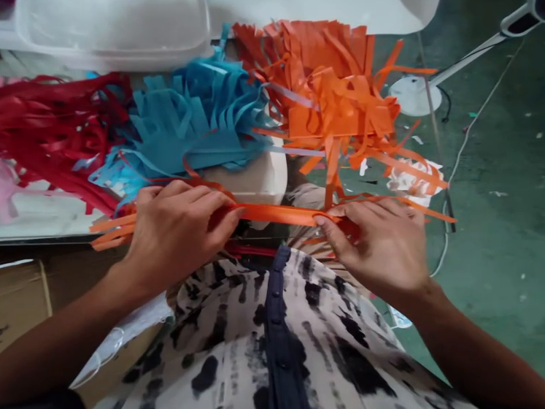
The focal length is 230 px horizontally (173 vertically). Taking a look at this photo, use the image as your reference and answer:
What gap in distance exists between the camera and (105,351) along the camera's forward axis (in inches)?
21.31

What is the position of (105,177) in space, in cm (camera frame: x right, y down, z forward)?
(-18.7, -4.0, 23.6)

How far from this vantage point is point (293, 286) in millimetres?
436

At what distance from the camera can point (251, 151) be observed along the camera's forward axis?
0.28 metres

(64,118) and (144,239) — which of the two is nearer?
(144,239)

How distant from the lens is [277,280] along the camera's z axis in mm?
437

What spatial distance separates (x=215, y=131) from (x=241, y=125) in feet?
0.11

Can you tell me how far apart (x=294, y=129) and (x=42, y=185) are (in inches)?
12.23

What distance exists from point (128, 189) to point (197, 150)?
10.1 centimetres

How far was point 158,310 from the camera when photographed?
768 millimetres

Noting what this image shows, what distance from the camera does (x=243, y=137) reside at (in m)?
0.28

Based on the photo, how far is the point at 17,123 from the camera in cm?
20.0

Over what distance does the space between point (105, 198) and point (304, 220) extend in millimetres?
236

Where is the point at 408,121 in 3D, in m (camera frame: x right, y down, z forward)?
(0.703, -0.582, 1.267)

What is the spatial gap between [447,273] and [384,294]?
1.35 meters

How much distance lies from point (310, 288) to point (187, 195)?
34.5 centimetres

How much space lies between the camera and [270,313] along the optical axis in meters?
0.34

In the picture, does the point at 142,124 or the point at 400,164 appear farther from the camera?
the point at 400,164

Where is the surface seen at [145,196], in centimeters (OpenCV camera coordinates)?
(-13.6, -1.1, 23.1)

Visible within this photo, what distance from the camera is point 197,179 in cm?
25.9
